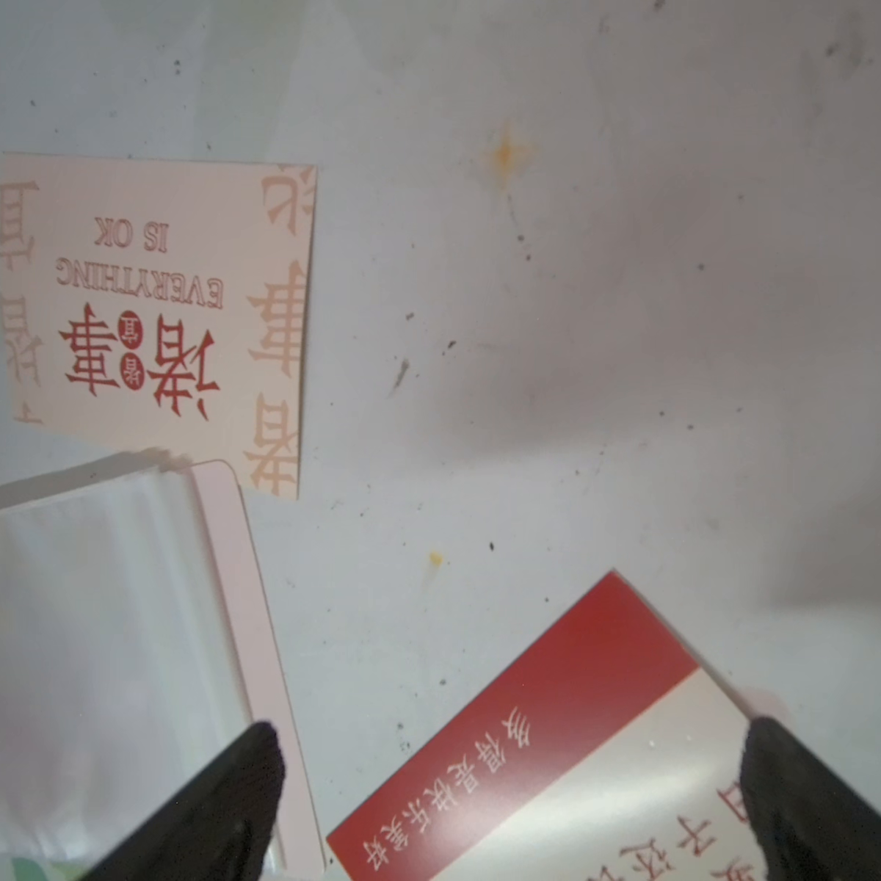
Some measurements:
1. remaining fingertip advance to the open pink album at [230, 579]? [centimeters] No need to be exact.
8 centimeters
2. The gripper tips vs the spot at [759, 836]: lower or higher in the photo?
Higher
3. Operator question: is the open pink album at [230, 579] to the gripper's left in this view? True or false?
True
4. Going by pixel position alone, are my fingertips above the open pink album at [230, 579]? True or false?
False
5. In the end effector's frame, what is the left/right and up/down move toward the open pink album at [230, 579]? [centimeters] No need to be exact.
Left: 10 centimeters, down: 3 centimeters
